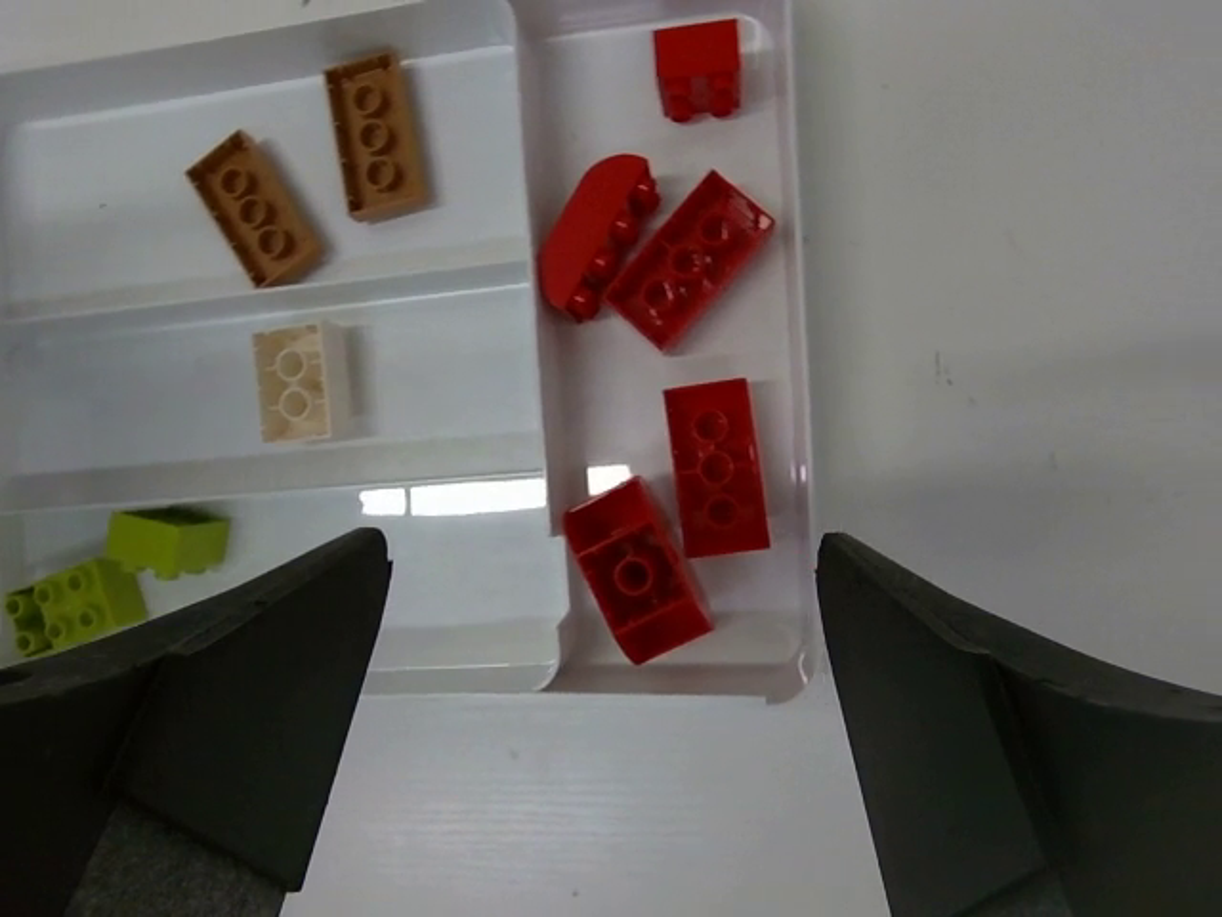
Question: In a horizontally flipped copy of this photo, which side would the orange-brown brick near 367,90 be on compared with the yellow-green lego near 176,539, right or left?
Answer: left

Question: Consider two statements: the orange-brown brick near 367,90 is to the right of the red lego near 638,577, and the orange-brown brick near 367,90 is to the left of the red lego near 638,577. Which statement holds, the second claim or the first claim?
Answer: the second claim

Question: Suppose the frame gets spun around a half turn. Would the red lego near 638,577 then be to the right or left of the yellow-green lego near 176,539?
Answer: left

